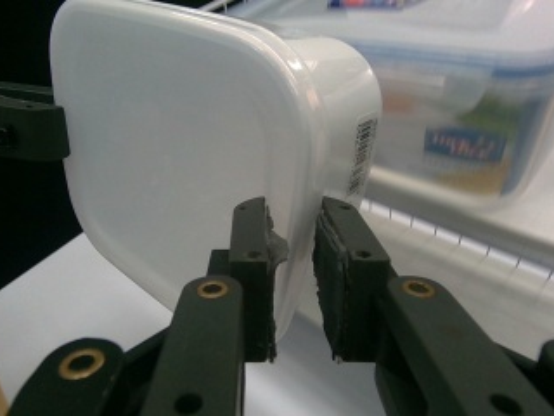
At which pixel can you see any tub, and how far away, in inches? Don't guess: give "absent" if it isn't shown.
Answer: (x=187, y=148), 6 inches
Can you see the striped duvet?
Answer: no
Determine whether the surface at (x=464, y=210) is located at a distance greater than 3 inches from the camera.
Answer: yes
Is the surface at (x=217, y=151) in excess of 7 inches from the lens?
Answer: no
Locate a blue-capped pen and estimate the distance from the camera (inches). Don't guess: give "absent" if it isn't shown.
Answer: absent
